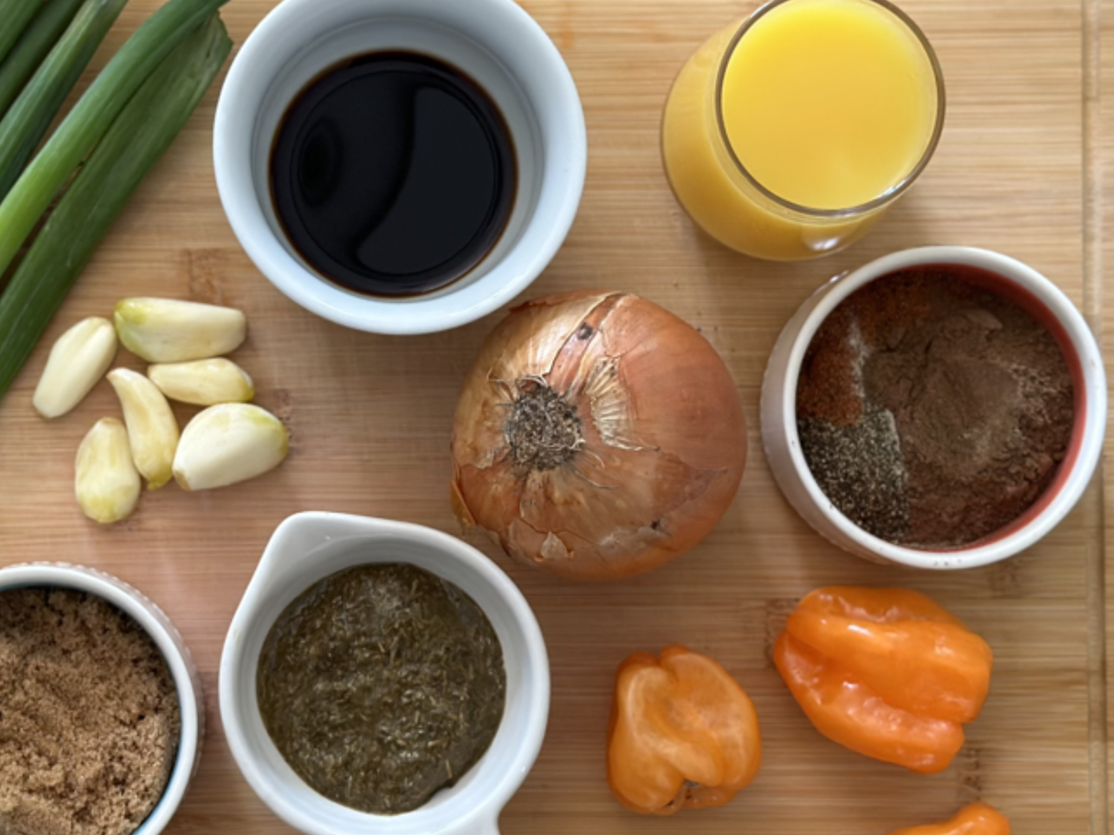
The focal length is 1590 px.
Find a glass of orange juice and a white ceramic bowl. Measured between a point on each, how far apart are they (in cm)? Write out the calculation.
Glass of orange juice: pixel (803, 122), depth: about 42.1 cm
White ceramic bowl: pixel (451, 808), depth: about 41.9 cm
Offset across the image: about 20.3 cm
Depth offset = 42.1 - 41.9 = 0.2 cm
Distance = sqrt(offset across the image^2 + depth offset^2) = sqrt(20.3^2 + 0.2^2) = 20.3 cm
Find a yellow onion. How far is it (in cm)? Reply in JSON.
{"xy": [595, 437], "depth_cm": 39.8}
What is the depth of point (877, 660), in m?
0.443
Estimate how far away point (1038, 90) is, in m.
0.463
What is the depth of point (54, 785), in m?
0.424
